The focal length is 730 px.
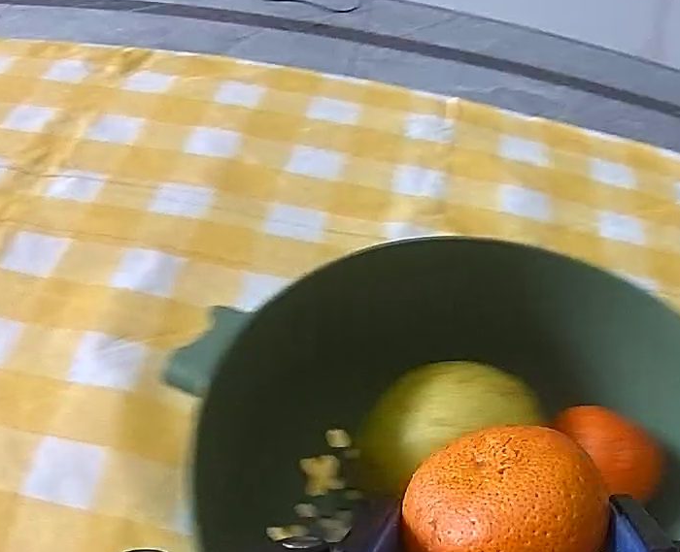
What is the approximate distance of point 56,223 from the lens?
0.365 metres

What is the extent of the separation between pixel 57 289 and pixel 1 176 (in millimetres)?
104

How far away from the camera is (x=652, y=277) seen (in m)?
0.390

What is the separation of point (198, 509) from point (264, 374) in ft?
0.203

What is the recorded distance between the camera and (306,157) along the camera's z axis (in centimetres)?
42.8

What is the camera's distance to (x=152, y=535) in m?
0.251

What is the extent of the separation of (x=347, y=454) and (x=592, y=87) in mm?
1367

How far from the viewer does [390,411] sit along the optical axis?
9.70 inches

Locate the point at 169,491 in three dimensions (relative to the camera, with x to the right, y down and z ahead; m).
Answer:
(-0.068, 0.080, 0.266)

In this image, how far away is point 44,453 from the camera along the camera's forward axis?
271 millimetres

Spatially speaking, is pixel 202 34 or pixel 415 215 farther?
pixel 202 34

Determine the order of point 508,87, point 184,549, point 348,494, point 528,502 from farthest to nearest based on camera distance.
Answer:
point 508,87 → point 348,494 → point 184,549 → point 528,502

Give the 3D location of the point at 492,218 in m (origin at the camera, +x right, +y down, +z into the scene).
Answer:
(0.086, -0.033, 0.408)

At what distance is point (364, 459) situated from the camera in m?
0.251

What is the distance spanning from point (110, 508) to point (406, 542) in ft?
0.525

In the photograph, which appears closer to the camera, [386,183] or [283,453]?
[283,453]

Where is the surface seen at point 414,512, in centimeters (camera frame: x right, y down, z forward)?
(1.4, 4.7, 14.0)

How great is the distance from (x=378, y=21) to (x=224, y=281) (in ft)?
4.238

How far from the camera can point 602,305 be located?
0.267 meters

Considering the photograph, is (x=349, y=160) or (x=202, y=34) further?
(x=202, y=34)

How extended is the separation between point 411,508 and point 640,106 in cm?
148.4

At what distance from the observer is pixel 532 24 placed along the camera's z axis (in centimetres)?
159.3

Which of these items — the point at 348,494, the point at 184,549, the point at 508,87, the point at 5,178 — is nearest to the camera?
the point at 184,549
